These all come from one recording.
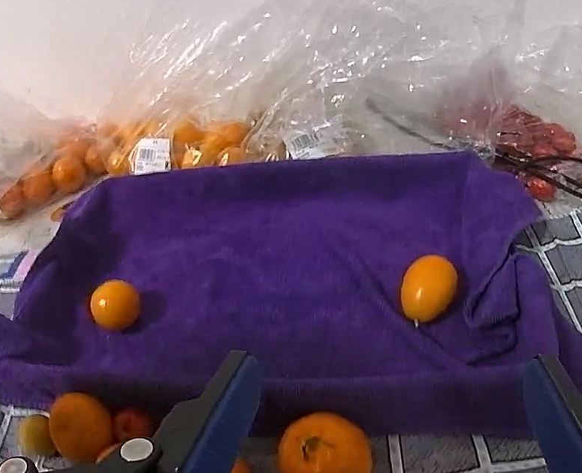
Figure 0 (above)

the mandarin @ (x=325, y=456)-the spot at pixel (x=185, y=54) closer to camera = mandarin @ (x=325, y=456)
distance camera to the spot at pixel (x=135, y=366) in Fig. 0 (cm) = 27.0
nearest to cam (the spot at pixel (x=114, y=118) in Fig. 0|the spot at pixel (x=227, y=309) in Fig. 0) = spot at pixel (x=227, y=309) in Fig. 0
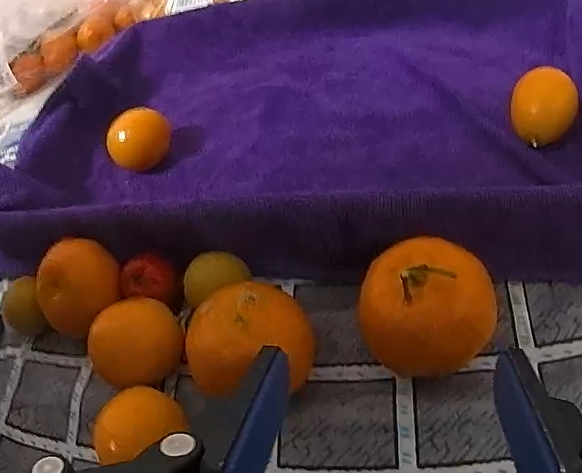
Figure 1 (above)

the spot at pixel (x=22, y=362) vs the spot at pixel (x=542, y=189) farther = spot at pixel (x=22, y=362)
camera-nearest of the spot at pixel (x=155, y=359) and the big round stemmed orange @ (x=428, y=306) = big round stemmed orange @ (x=428, y=306)
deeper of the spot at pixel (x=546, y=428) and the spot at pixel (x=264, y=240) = spot at pixel (x=264, y=240)
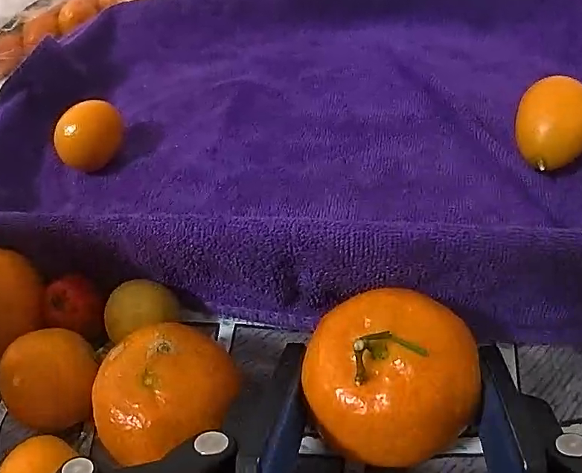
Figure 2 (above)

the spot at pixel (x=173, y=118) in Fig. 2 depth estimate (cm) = 22.1
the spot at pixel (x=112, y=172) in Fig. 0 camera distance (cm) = 46.2
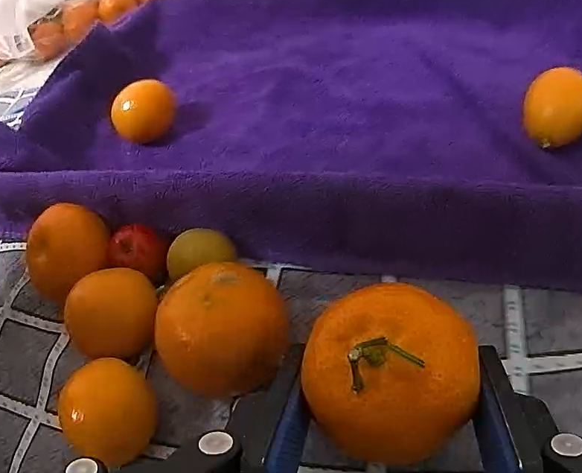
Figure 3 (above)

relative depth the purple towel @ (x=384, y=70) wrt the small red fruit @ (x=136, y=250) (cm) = 7.2
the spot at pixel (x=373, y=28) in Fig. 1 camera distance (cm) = 28.1
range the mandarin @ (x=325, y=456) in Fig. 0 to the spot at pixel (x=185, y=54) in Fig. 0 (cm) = 36.9
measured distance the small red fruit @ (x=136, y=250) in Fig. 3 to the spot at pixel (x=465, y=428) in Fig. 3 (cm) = 12.7
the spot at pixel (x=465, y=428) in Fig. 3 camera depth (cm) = 11.6
